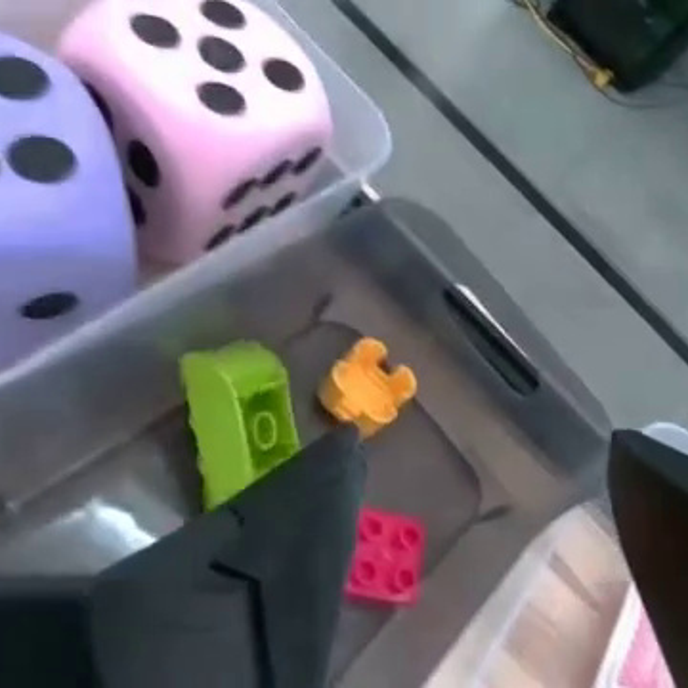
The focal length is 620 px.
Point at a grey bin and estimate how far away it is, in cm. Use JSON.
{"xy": [474, 314], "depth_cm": 26.3}
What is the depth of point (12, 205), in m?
0.164
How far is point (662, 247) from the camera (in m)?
2.155
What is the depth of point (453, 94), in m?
1.979
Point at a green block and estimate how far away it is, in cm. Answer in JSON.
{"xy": [241, 421], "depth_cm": 21.0}
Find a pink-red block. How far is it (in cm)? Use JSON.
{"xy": [387, 557], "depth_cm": 24.0}
